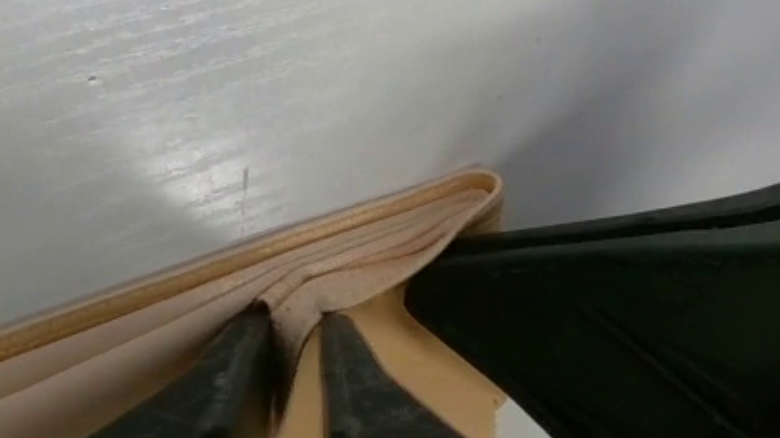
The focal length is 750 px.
How far are the tips of the gripper jaws from the napkin near (x=88, y=328)? Tell me briefly.
=> About 3.9cm straight-line.
